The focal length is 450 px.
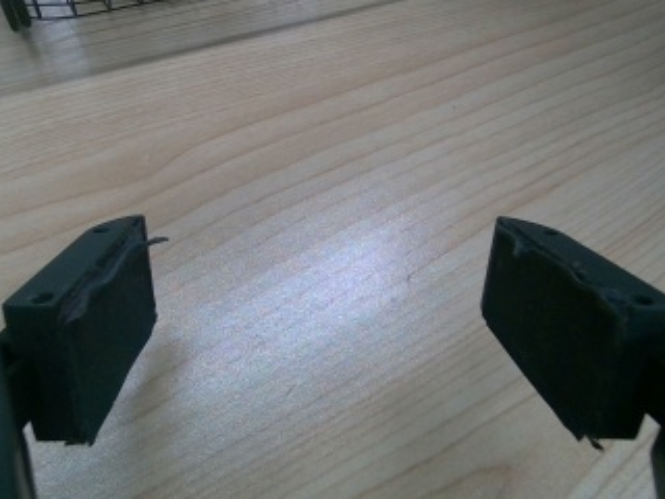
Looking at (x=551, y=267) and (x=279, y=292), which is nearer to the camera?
(x=551, y=267)

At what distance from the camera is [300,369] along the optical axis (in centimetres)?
12.1

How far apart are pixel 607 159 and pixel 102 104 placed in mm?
195

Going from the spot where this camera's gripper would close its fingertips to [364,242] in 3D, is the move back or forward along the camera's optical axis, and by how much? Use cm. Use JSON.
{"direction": "forward", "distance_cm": 3.8}

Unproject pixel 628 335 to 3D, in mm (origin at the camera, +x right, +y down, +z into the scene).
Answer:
(44, 13, 71)

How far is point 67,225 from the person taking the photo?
0.13m

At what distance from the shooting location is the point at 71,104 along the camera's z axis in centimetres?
15.1

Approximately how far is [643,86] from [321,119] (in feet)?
0.52

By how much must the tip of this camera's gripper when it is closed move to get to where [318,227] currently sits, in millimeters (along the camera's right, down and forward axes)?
(1, -2, 38)

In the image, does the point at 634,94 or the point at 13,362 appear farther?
the point at 634,94

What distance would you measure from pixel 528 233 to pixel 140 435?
98 mm

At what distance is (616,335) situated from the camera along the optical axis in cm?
7.2

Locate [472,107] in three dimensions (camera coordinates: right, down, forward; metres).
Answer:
(0.057, -0.058, 0.191)

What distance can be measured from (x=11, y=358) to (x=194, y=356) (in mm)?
54

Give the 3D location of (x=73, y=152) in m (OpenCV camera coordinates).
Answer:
(-0.085, -0.032, 0.141)

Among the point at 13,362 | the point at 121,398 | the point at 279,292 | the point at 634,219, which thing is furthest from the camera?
the point at 634,219

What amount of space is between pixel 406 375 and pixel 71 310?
0.09 m

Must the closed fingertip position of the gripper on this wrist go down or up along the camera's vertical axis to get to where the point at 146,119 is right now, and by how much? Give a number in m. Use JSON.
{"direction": "up", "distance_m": 0.042}

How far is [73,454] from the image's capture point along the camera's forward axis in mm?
99

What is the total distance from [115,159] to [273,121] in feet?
0.19

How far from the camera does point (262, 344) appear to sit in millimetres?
122

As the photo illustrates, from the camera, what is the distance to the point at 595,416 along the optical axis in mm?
77

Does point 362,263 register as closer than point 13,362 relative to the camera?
No

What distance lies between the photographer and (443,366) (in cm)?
12.9

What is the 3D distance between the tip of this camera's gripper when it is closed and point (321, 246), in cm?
3.4

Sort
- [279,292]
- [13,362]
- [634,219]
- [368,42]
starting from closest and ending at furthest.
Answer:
[13,362], [279,292], [634,219], [368,42]

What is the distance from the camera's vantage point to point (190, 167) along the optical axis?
0.15 m
